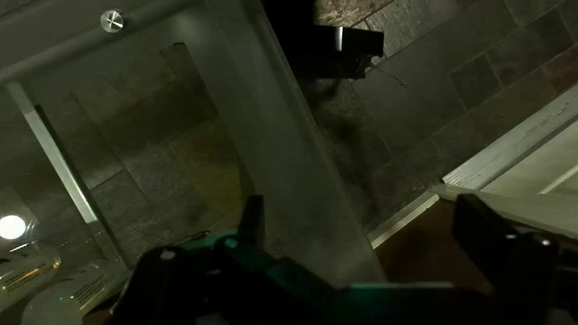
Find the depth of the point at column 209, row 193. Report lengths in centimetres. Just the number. 120.8
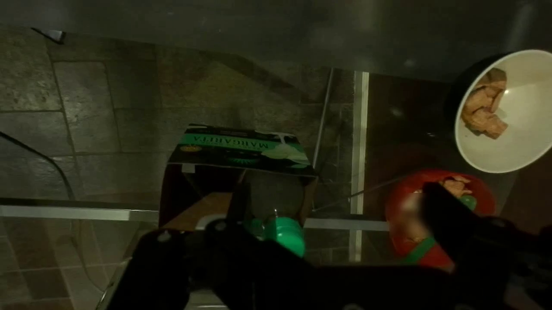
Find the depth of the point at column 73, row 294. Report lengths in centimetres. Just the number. 135.5
